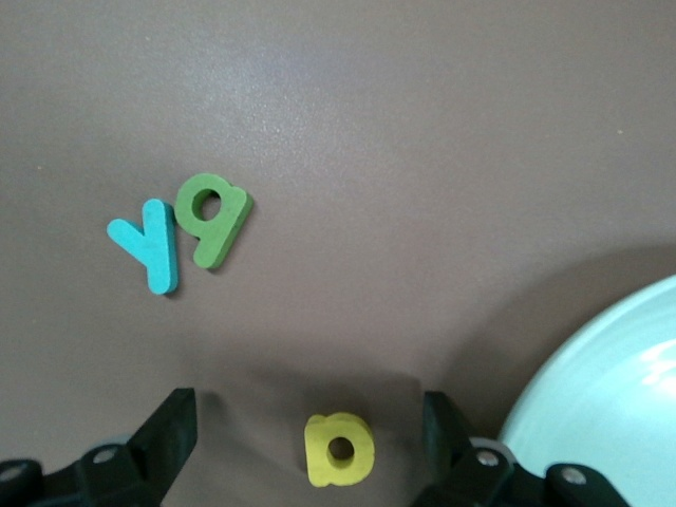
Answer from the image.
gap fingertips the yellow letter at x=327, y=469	0.025 m
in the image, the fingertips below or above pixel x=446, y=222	below
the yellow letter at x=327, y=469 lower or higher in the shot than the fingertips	lower
